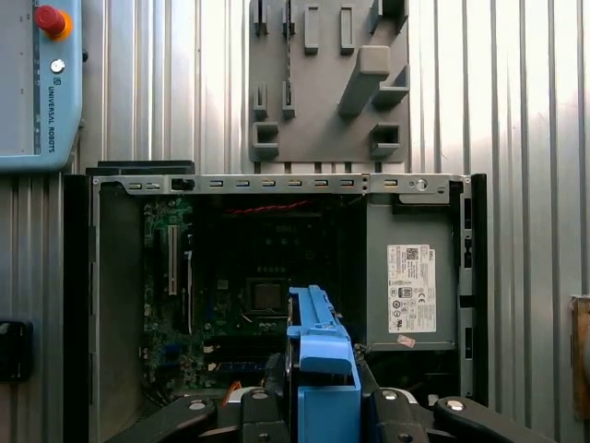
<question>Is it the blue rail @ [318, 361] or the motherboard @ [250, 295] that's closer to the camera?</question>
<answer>Of the blue rail @ [318, 361] and the motherboard @ [250, 295], the shallower in depth is the blue rail.</answer>
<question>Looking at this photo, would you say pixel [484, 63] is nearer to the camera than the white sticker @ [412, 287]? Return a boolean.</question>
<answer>false</answer>
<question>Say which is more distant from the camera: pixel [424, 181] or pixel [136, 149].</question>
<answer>Looking at pixel [424, 181] and pixel [136, 149], the one further back is pixel [136, 149].</answer>
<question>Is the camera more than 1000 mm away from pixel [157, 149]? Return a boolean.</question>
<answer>false</answer>
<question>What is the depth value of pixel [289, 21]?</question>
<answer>The distance between the lens and pixel [289, 21] is 449 mm.</answer>
